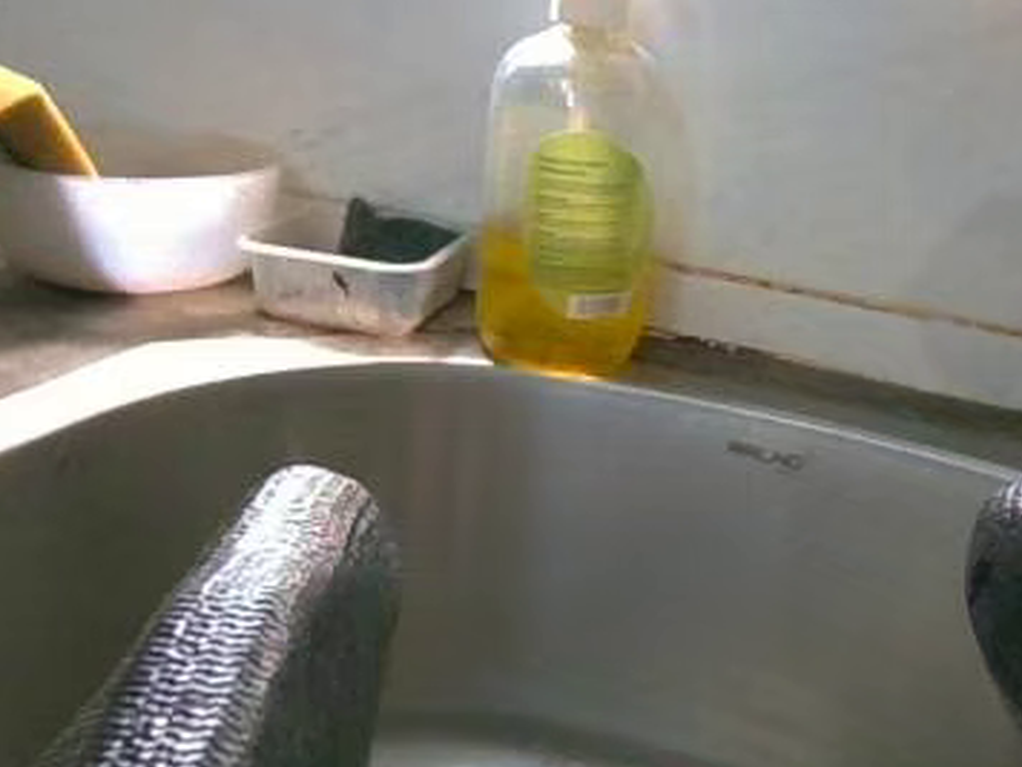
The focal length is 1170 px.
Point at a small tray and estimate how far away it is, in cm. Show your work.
Pixel: (320, 285)
Edges: (243, 248), (457, 291)
Size in pixels = √((457 − 243)² + (291 − 248)²) = 218 px
Real size ≈ 9.0 cm
Depth = focal length × real size ÷ size in pixels = 1170 × 9.0 ÷ 218 = 48.3 cm
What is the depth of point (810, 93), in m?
0.464
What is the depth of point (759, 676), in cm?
47.4
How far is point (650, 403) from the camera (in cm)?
46.2
